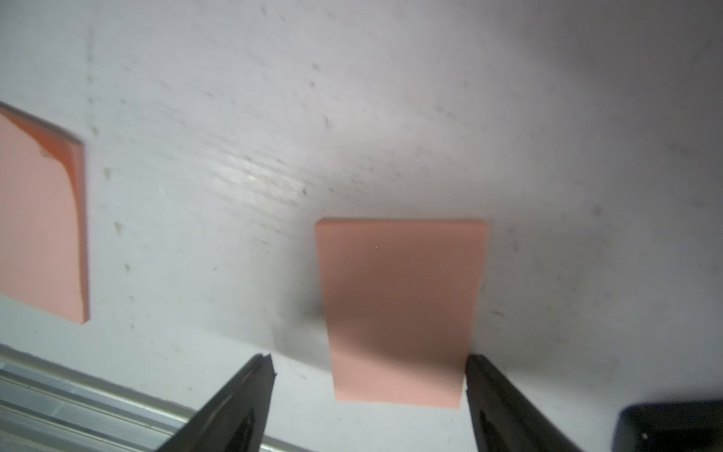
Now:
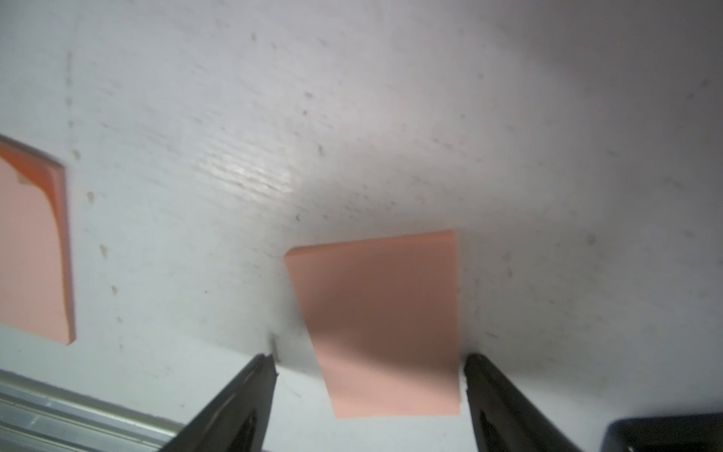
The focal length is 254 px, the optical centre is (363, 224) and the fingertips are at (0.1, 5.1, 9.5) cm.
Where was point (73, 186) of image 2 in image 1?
[91, 162]
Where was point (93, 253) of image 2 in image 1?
[109, 230]
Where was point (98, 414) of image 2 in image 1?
[109, 398]
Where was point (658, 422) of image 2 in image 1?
[670, 407]
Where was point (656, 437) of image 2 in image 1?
[669, 423]
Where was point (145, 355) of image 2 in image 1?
[155, 335]
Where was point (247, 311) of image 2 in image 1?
[255, 289]
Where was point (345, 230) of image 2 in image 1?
[351, 204]
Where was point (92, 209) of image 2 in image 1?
[108, 185]
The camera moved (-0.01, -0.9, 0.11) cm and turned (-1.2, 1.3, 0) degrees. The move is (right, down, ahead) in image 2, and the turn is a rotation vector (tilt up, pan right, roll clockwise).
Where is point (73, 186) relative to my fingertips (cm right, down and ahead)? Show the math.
Same point in image 1: (91, 162)
Lens distortion: small
Corrected for the turn = (91, 162) rotated by (1.2, -1.3, 0) degrees = (77, 155)
Parallax in y = 155 - 186 = -31 px
Pixels from centre = 155 - 224 = -69 px
Depth = (focal length * move down - pixels from centre * move ahead) / parallax = (254 * (-0.9) - (-69) * 0.11) / (-31) = (-228.6 - (-7.59)) / (-31) = -221.01 / (-31) = 7.1 cm
Right of the camera = (x - centre x) * depth / focal length = (73 - 363) * 7.1 / 254 = -8.1 cm
Down from the camera = (y - centre y) * depth / focal length = (186 - 224) * 7.1 / 254 = -1.1 cm
From the fingertips = (right, down, depth) - fingertips = (-8.1, -1.1, 7.1) - (0.1, 5.1, 9.5) = (-8.2, -6.2, -2.4) cm
If I closed now, would that point be between the fingertips? no
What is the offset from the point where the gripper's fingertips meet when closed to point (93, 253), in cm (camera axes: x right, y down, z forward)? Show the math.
Same point in image 1: (109, 230)
Lens distortion: small
Corrected for the turn = (109, 230) rotated by (1.2, -1.3, 0) degrees = (97, 225)
Parallax in y = 225 - 253 = -28 px
Pixels from centre = 225 - 224 = 1 px
Depth = (focal length * move down - pixels from centre * move ahead) / parallax = (254 * (-0.9) - 1 * 0.11) / (-28) = (-228.6 - 0.11) / (-28) = -228.71 / (-28) = 8.2 cm
Right of the camera = (x - centre x) * depth / focal length = (93 - 363) * 8.2 / 254 = -8.7 cm
Down from the camera = (y - centre y) * depth / focal length = (253 - 224) * 8.2 / 254 = 0.9 cm
From the fingertips = (right, down, depth) - fingertips = (-8.7, 0.9, 8.2) - (0.1, 5.1, 9.5) = (-8.8, -4.2, -1.3) cm
If I closed now, would that point be between the fingertips? no
